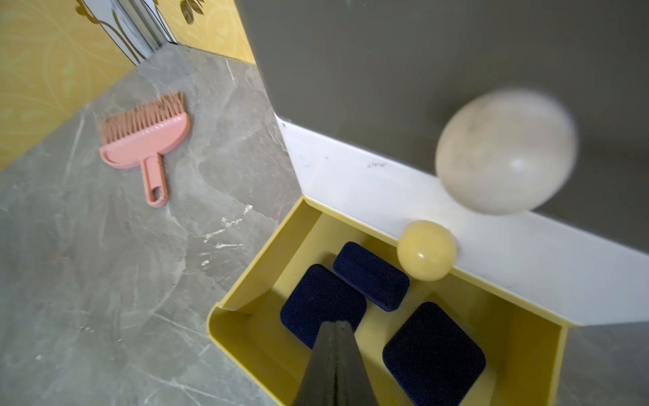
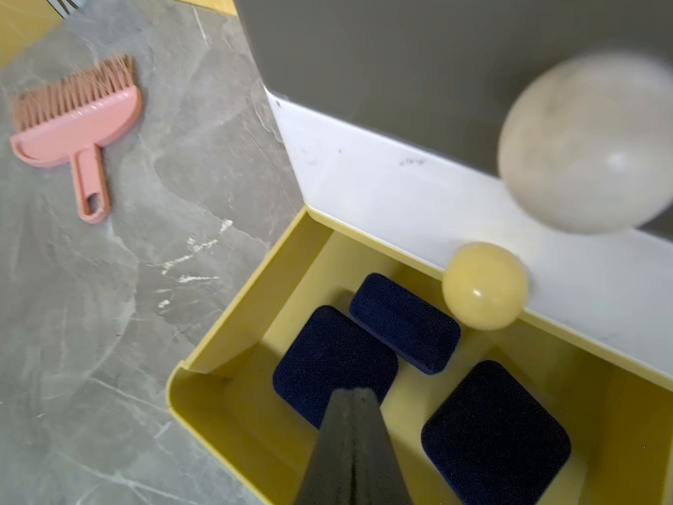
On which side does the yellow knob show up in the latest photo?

right

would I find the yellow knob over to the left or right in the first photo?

right

